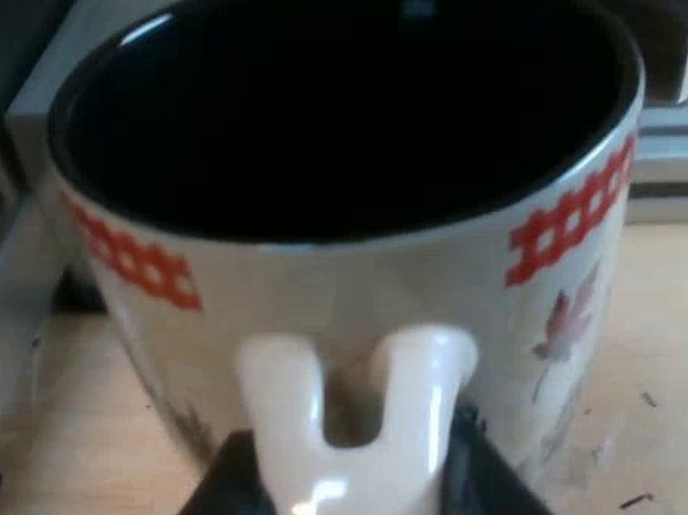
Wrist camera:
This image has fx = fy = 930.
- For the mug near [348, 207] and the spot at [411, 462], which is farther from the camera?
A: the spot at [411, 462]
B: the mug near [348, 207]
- B
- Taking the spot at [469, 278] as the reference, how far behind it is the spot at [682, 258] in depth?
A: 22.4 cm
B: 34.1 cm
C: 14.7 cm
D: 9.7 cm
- A
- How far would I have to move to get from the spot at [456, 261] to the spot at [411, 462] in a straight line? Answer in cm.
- 2.5 cm
